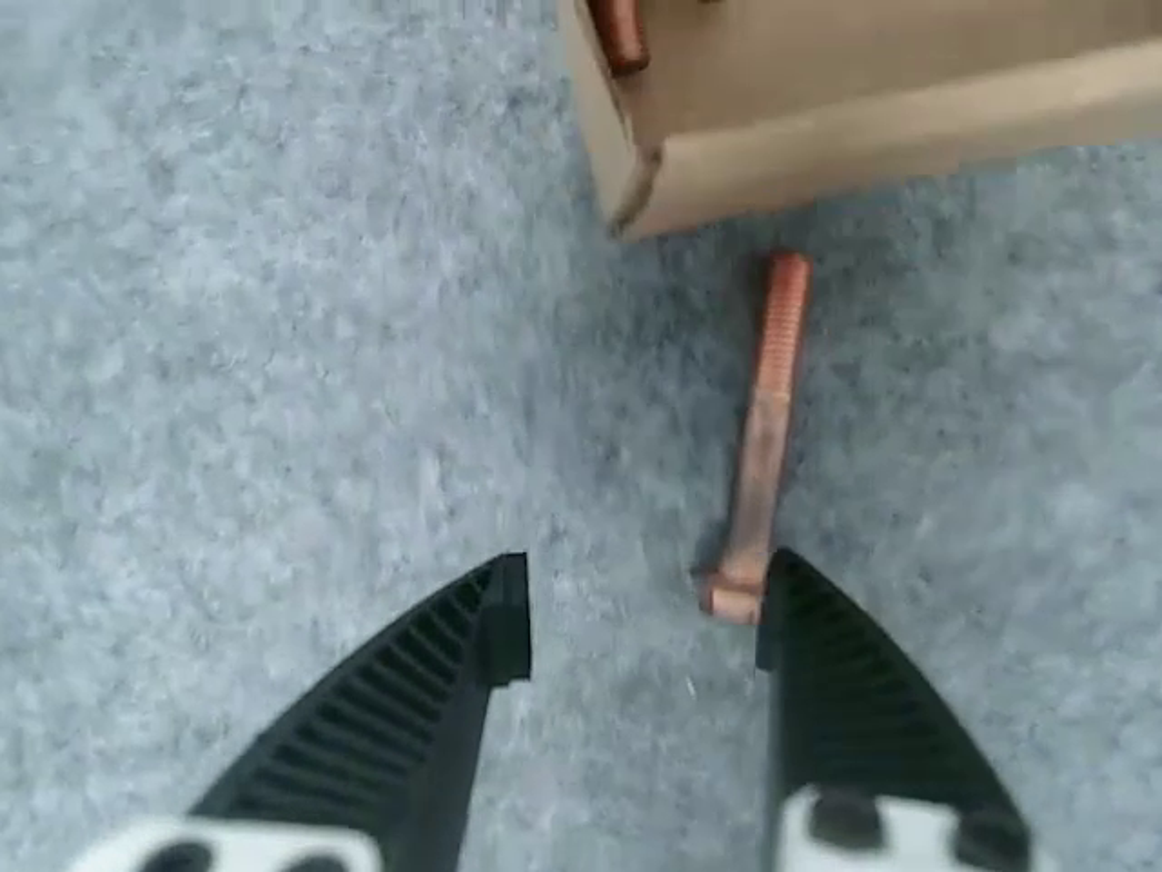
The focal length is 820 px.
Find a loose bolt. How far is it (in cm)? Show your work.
Location: (767, 426)
Opposite edges: (728, 619), (789, 254)
Size in pixels = √((789 − 728)² + (619 − 254)²) = 370 px
Real size ≈ 7.5 cm
Depth = focal length × real size / size in pixels = 820 × 7.5 / 370 = 16.6 cm
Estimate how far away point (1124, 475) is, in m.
0.179
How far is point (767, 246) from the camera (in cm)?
17.0
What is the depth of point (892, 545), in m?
0.180
